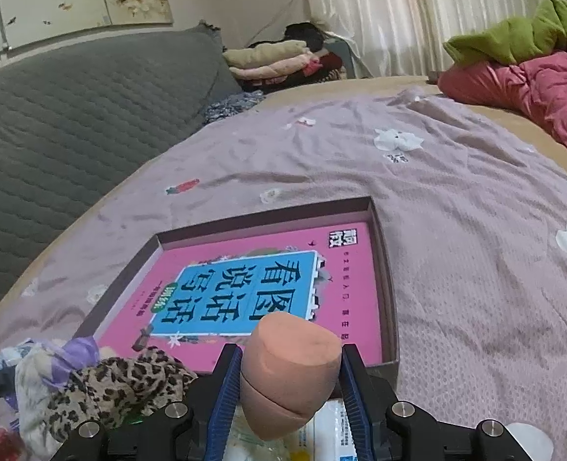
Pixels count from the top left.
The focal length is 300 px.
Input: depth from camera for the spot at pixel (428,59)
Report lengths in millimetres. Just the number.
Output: 2086
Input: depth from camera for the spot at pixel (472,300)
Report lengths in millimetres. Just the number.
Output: 205
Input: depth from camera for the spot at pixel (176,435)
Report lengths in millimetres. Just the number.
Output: 60
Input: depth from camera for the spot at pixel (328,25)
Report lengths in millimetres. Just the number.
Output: 2182
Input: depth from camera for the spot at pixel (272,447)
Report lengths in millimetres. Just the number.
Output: 126
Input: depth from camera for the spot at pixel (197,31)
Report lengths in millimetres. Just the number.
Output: 1481
